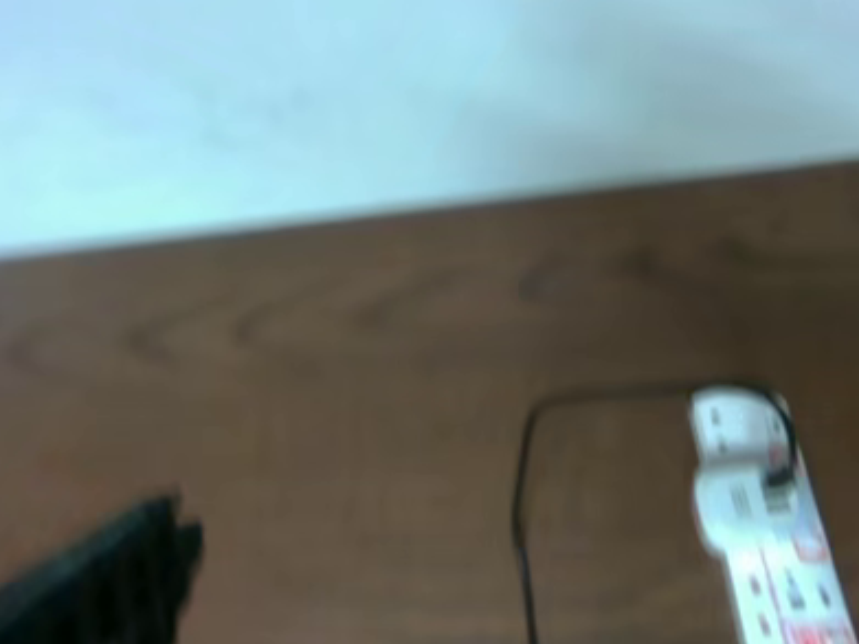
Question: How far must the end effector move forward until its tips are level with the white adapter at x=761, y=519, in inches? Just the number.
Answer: 9.9

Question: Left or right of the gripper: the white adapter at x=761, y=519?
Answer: right

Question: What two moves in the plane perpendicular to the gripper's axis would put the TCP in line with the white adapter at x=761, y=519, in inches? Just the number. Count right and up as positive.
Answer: [5.7, -9.3]

